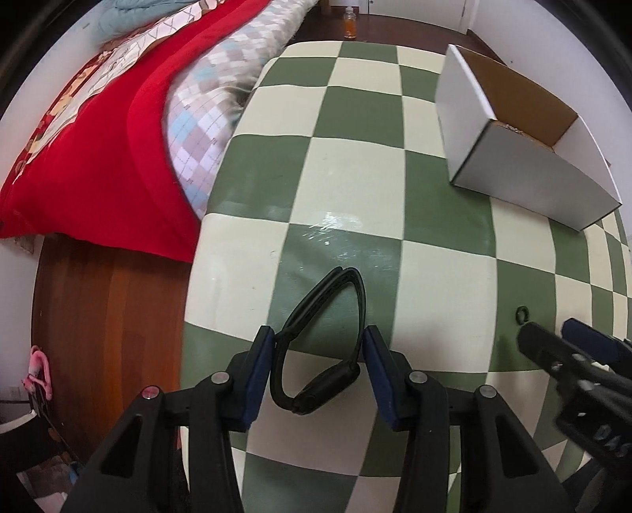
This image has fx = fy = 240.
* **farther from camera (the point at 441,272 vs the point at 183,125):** The point at 183,125.
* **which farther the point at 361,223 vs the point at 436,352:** The point at 361,223.
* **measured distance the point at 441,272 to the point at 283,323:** 10.3 cm.
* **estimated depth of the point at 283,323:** 14.0 cm.
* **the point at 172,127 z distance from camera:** 18.6 cm.
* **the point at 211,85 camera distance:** 20.1 cm.
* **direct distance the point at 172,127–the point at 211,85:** 7.3 cm.
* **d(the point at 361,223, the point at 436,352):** 9.4 cm.
